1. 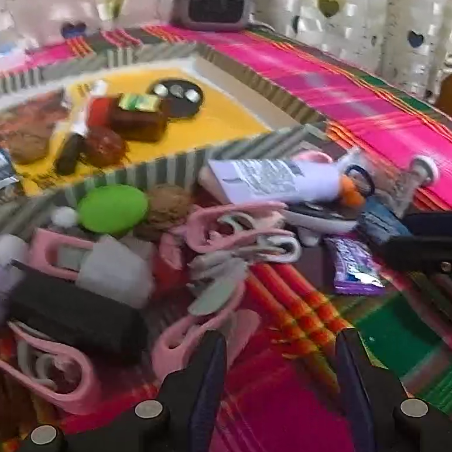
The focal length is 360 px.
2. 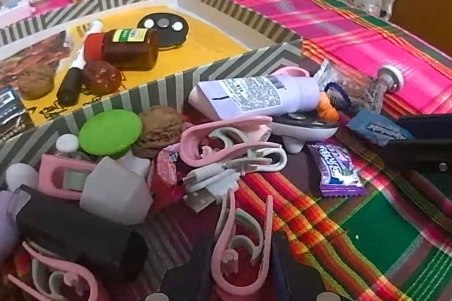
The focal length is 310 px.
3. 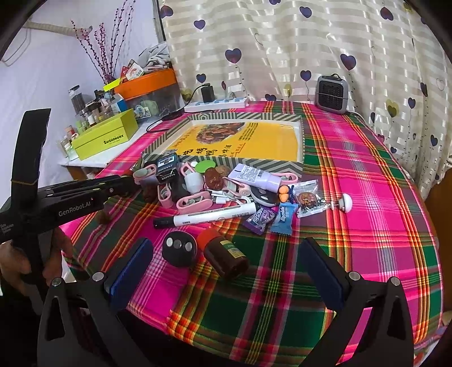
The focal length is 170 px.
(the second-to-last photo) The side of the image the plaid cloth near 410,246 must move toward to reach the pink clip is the left.
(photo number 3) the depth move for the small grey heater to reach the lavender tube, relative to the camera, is closer
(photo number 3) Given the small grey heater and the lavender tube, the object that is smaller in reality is the lavender tube.
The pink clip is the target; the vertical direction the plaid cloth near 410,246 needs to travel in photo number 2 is up.
